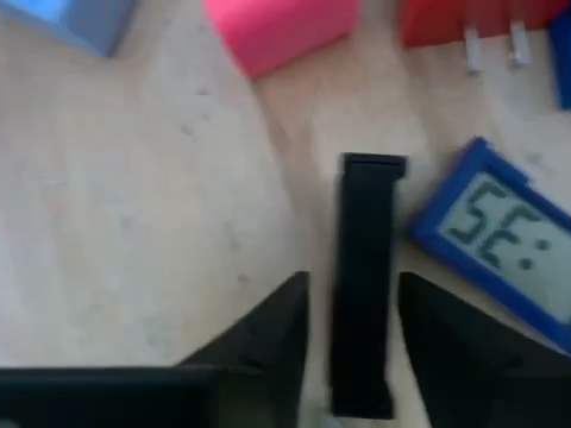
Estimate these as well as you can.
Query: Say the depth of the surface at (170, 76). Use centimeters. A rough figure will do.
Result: The surface at (170, 76) sits about 13 centimeters away.
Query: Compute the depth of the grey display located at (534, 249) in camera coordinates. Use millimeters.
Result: 99 millimeters, roughly.
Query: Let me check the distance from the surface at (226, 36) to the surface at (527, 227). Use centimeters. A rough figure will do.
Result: Straight line: 9 centimeters.
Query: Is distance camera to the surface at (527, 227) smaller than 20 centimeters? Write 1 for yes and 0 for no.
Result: 1
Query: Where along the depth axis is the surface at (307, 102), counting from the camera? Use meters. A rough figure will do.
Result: The camera is 0.12 meters from the surface at (307, 102).
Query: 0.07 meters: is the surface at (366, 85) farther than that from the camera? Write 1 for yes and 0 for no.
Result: 1
